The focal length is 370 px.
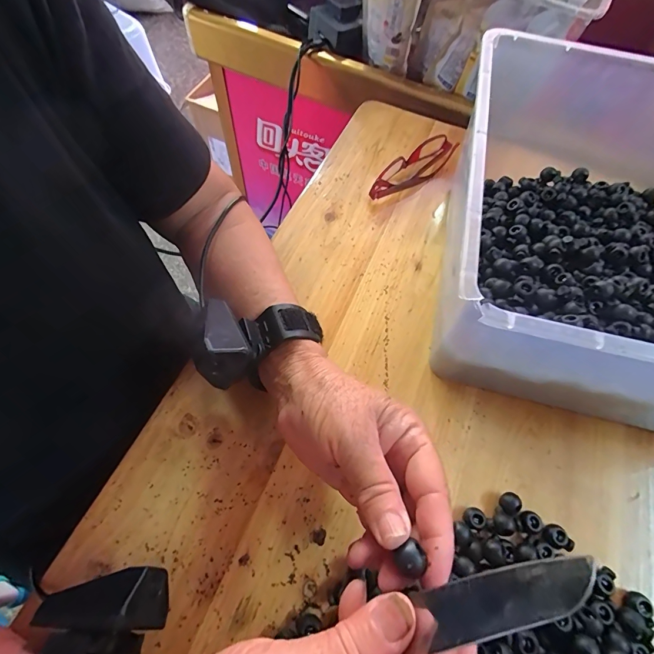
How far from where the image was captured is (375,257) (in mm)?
384

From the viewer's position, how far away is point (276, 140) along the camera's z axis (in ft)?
2.367

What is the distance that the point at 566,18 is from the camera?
15.55 inches

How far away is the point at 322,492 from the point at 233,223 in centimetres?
22.8

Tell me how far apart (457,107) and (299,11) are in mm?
303

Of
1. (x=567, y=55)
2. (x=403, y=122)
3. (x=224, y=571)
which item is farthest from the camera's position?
(x=403, y=122)

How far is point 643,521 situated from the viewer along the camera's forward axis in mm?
280

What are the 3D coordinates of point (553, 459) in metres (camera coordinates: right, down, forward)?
(0.185, 0.108, 0.301)

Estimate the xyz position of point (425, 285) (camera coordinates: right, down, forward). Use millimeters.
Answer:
(99, -42, 372)

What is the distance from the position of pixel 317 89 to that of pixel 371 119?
16.2 cm

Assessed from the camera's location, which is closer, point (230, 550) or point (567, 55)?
point (230, 550)

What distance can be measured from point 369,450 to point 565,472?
20.2 centimetres

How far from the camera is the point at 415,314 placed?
0.356 metres

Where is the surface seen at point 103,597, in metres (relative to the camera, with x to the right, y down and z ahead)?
(-0.120, 0.145, 0.199)

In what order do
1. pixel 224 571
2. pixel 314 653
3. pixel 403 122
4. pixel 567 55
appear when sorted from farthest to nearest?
pixel 403 122, pixel 567 55, pixel 224 571, pixel 314 653

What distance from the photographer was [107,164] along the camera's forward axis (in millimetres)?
236

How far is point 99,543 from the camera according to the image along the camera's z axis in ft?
0.835

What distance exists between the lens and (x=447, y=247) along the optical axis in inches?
15.32

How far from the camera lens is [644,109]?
0.353m

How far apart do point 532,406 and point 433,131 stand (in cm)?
35.4

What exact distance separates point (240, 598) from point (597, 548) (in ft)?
0.844

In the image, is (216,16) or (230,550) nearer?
(230,550)
